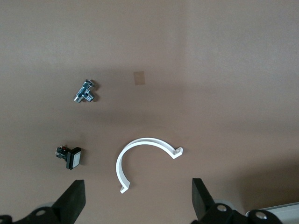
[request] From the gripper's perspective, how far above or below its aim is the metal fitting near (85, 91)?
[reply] Move 92 mm up.
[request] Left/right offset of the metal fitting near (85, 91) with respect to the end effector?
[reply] 141 mm to the left.
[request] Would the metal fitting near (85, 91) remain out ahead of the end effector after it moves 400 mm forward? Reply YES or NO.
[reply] NO.
